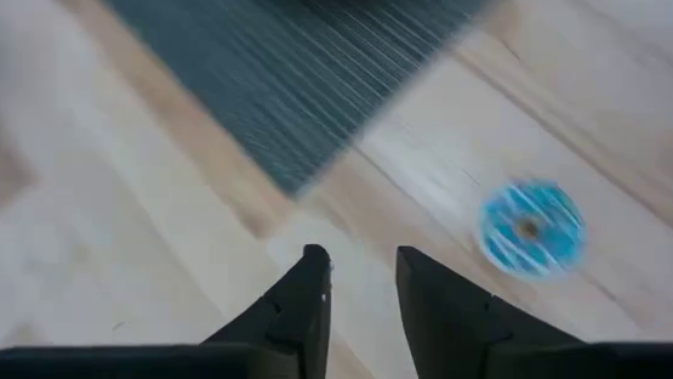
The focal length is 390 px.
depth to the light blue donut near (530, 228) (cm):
18.9
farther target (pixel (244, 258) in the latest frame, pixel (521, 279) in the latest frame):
pixel (244, 258) in the latest frame
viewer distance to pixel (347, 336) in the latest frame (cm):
20.3
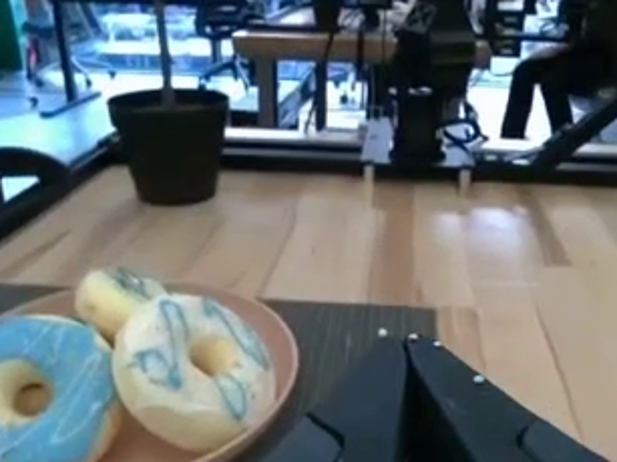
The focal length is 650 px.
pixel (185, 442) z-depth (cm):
29.2
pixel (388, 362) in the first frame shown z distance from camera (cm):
19.6
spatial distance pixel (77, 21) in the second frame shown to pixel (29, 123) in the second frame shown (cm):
91.6
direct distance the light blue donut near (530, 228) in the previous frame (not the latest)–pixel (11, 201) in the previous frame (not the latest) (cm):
32.6
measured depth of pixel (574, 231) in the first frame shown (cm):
18.1
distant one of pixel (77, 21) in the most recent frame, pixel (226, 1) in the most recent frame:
pixel (77, 21) in the most recent frame
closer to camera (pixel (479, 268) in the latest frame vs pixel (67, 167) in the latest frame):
pixel (479, 268) in the latest frame
